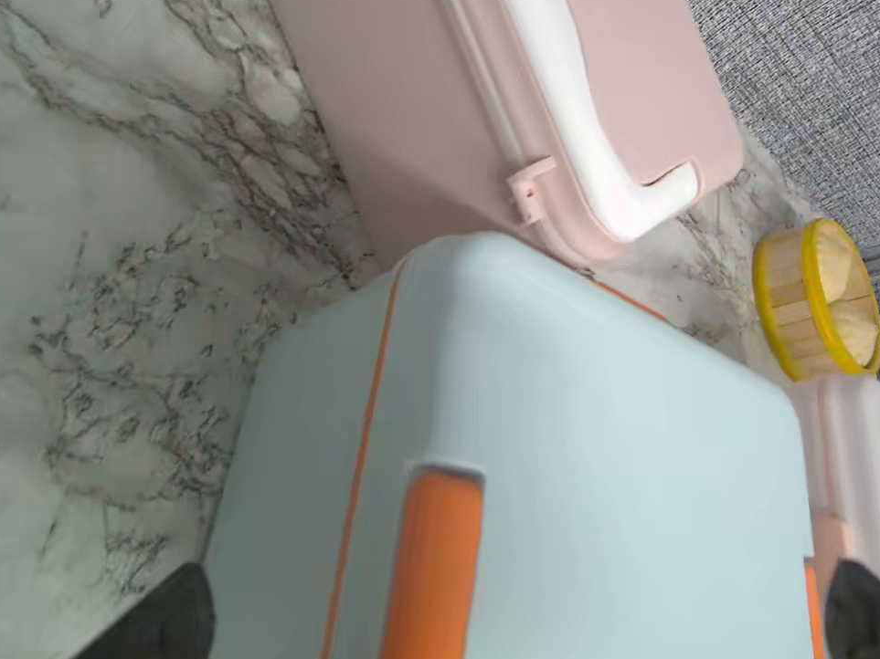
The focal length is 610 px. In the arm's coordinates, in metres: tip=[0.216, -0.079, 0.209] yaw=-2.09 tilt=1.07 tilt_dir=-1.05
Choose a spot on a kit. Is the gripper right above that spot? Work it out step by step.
Kit: at (557, 446)
Where the gripper would land: (143, 547)
Offset right in the picture ≈ 0.062 m
Offset up in the picture ≈ 0.027 m
Picture right, in the arm's axes = (cos(yaw), sin(yaw)) = (cos(-2.09), sin(-2.09)) = (-0.496, -0.868)
Picture up, in the arm's axes = (-sin(yaw), cos(yaw)) = (0.868, -0.496)
Move = offset right * picture right + offset up * picture up = 0.062 * (-0.496, -0.868) + 0.027 * (0.868, -0.496) = (-0.007, -0.067) m
New position = tip + move = (0.216, -0.079) + (-0.007, -0.067) = (0.209, -0.146) m
Length of the move = sqrt((-0.007)^2 + (-0.067)^2) = 0.067 m
Lined up (within 0.02 m)? 0.067 >= 0.02, so no
